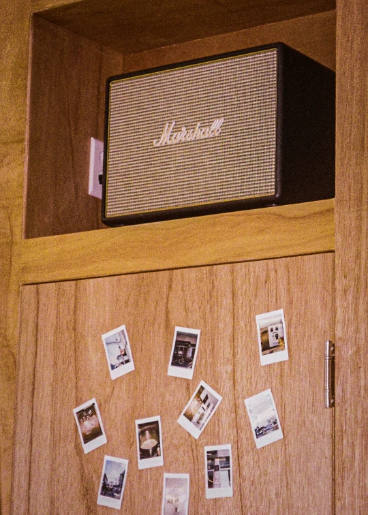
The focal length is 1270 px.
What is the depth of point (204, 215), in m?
2.206
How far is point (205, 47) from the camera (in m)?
2.594
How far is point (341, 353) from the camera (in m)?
1.975
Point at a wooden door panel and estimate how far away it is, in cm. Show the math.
Position in the image: (152, 391)
Opposite edges: (19, 410), (322, 361)
Size in the image = sqrt((322 - 19)^2 + (410 - 361)^2) = 307 px
Physical size: about 52.2 cm
Distance from the camera = focal length * physical size / size in the image = 1270 * 52.2 / 307 = 215.9 cm
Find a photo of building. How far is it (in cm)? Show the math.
Position in the image: (201, 407)
Opposite edges: (193, 424), (208, 390)
Size in the image = sqrt((208 - 193)^2 + (424 - 390)^2) = 37 px
Physical size: about 6.2 cm
Distance from the camera = focal length * physical size / size in the image = 1270 * 6.2 / 37 = 212.8 cm
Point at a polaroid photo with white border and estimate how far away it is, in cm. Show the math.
Position in the image: (264, 418)
Opposite edges: (259, 393), (268, 444)
Size in the image = sqrt((268 - 259)^2 + (444 - 393)^2) = 52 px
Physical size: about 8.3 cm
Distance from the camera = focal length * physical size / size in the image = 1270 * 8.3 / 52 = 202.7 cm
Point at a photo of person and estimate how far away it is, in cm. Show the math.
Position in the image: (118, 351)
Opposite edges: (115, 329), (120, 375)
Size in the image = sqrt((120 - 115)^2 + (375 - 329)^2) = 46 px
Physical size: about 8.2 cm
Distance from the camera = focal length * physical size / size in the image = 1270 * 8.2 / 46 = 226.4 cm
